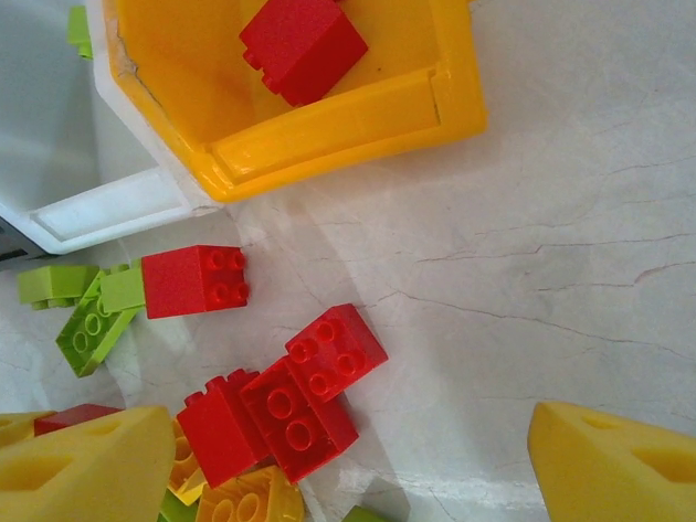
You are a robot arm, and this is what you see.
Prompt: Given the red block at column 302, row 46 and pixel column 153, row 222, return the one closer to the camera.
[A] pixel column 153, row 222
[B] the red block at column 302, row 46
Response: B

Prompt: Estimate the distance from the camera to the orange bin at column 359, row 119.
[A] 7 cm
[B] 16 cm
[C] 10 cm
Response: B

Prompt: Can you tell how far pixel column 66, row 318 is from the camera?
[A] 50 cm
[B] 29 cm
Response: B

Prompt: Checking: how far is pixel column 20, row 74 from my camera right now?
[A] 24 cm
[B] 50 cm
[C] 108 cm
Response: A

